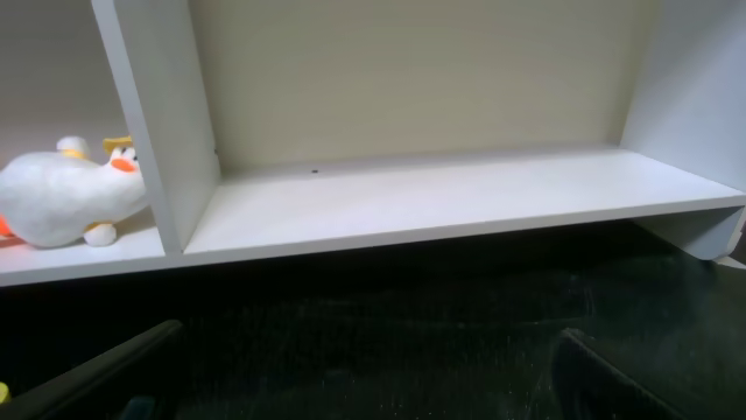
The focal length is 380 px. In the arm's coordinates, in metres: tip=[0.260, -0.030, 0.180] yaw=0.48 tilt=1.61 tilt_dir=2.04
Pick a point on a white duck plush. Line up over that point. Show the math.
White duck plush: at (68, 196)
Where the gripper would land: below the image
Gap right in the image ≈ -0.232 m
Gap up in the image ≈ 0.182 m
Image right, in the arm's axes = (cos(yaw), sin(yaw)) = (cos(0.48), sin(0.48)) = (0.887, 0.462)
Image up, in the arm's axes = (-sin(yaw), cos(yaw)) = (-0.462, 0.887)
Move = gap right · image right + gap up · image up = -0.232 · (0.887, 0.462) + 0.182 · (-0.462, 0.887) = (-0.290, 0.054) m
Target = tip + move = (0.260, -0.030) + (-0.290, 0.054) = (-0.030, 0.024) m
Distance to move = √((-0.290)² + 0.054²) = 0.295 m
Lined up before the move (within 0.02 m)? 0.295 ≥ 0.02, so no
